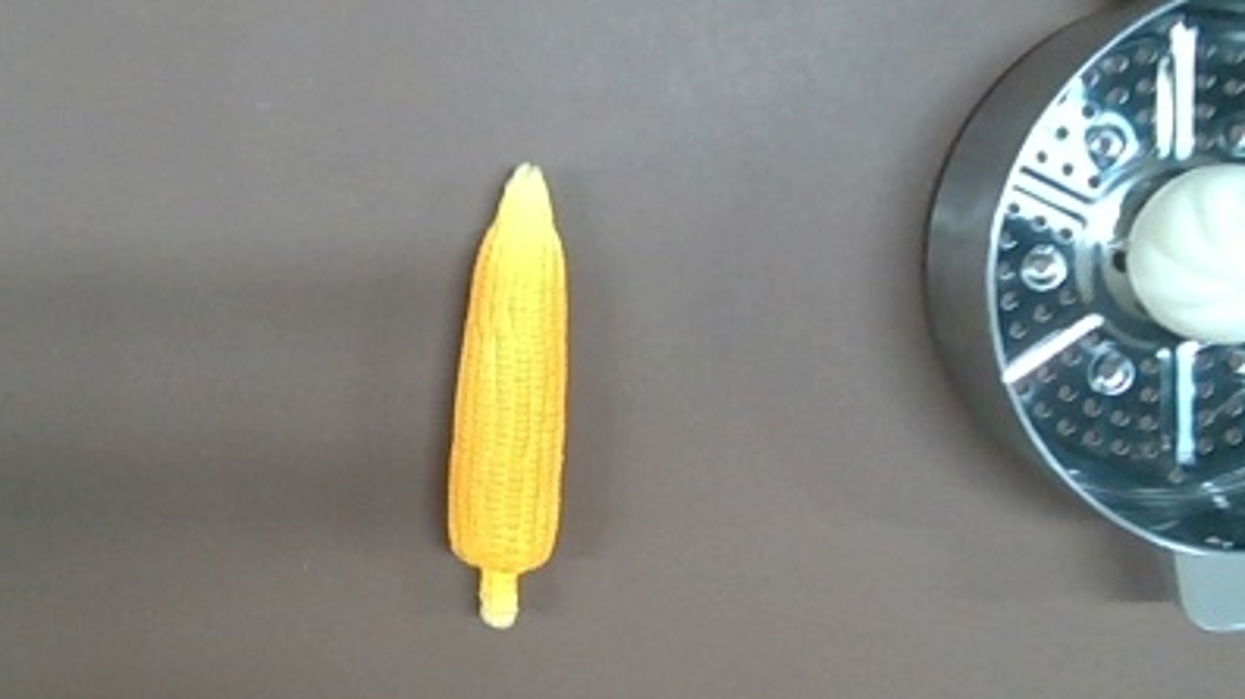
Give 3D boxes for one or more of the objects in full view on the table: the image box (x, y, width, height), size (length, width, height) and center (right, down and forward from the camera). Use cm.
- yellow corn cob: [448, 163, 120, 464]; [20.5, 4.9, 4.2]; [-5.1, 2.5, 54.5] cm

